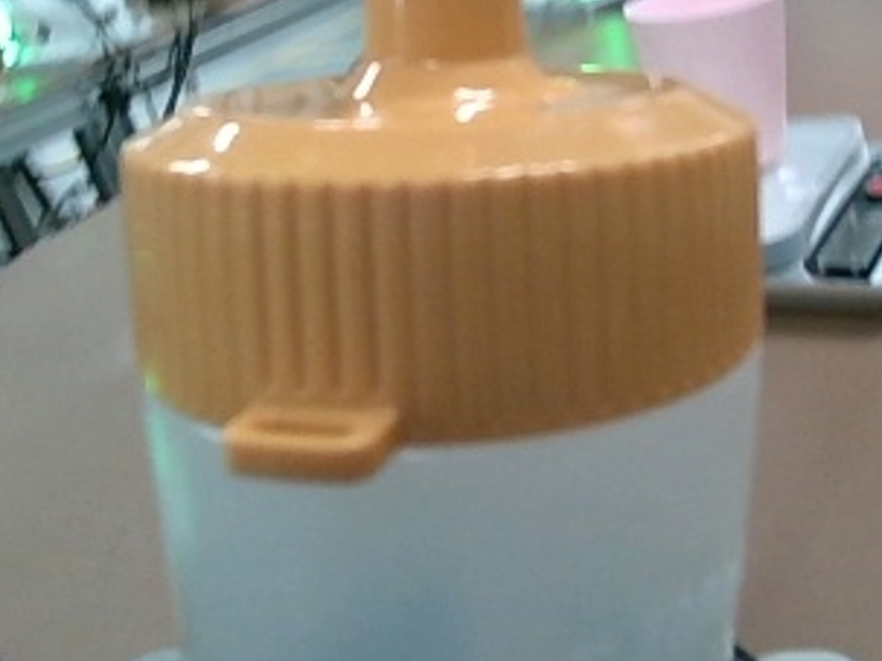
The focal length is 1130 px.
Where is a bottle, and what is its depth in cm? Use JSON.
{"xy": [449, 283], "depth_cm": 7.5}
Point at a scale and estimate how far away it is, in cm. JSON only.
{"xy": [863, 211], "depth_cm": 51.0}
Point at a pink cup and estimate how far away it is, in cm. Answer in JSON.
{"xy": [705, 30], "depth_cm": 49.9}
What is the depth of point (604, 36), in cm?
101.4
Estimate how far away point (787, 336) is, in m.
0.465
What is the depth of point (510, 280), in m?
0.076
